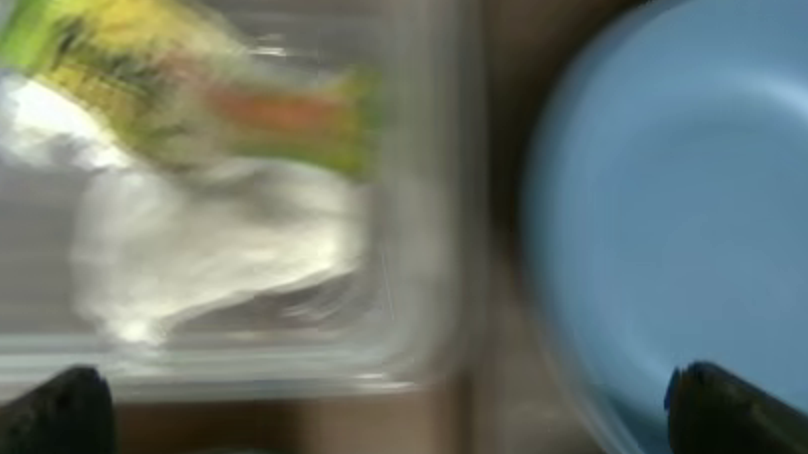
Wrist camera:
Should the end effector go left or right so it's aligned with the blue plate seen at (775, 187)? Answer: Pretty sure it's right.
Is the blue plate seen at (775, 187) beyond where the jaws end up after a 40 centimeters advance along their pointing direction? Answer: Nope.
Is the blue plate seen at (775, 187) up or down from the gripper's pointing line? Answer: Go down.
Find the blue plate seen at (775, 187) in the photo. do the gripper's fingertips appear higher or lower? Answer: The gripper's fingertips are lower in the photo.
